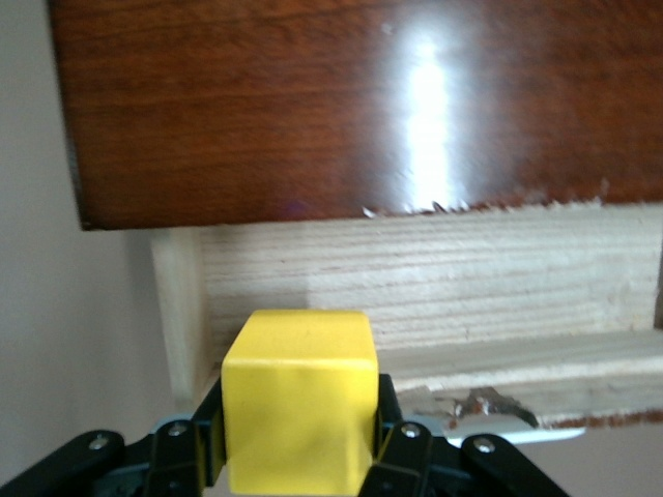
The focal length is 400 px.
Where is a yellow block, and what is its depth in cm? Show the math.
Pixel: (300, 368)
Edges: (223, 402), (376, 402)
Size in the image = 376 - 223 = 153 px
True size ~ 4.9 cm
Depth = focal length * true size / size in the image = 400 * 4.9 / 153 = 12.8 cm
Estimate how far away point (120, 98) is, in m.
0.146
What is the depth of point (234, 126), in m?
0.149
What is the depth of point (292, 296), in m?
0.249
